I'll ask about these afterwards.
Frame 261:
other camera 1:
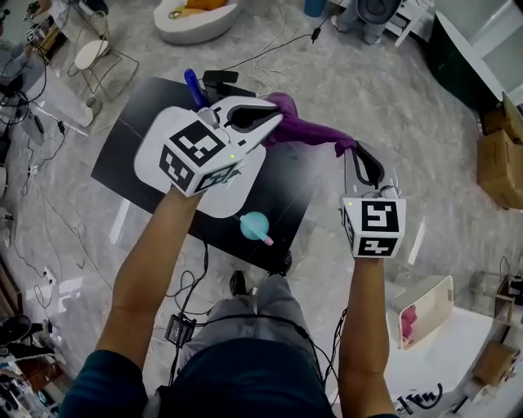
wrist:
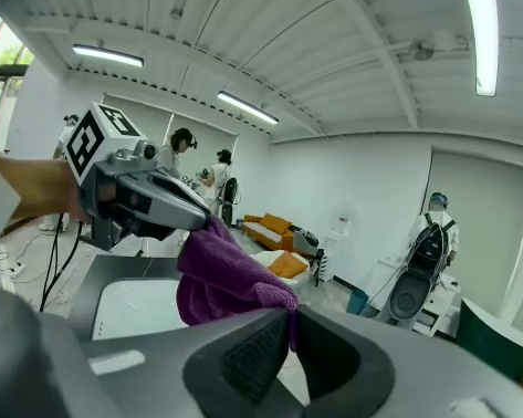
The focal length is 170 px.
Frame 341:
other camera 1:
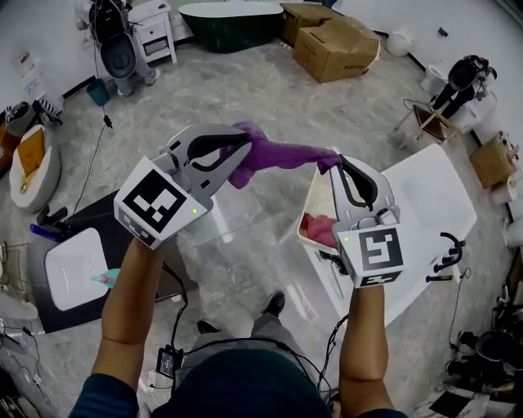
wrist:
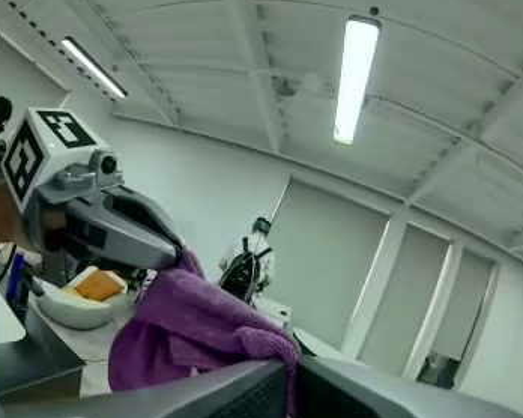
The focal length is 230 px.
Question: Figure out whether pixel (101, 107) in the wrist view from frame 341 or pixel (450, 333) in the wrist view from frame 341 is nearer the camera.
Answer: Pixel (450, 333) in the wrist view from frame 341

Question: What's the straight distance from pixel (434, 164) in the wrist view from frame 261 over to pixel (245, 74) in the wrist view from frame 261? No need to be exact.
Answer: 3.3m

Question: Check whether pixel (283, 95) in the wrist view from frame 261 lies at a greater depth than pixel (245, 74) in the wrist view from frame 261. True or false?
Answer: True

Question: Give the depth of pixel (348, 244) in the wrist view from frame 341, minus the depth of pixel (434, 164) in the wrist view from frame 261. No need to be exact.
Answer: 1.4m

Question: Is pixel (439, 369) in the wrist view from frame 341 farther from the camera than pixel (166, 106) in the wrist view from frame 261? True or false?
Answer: False

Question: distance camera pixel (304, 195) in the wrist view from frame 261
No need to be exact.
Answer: 3.7m

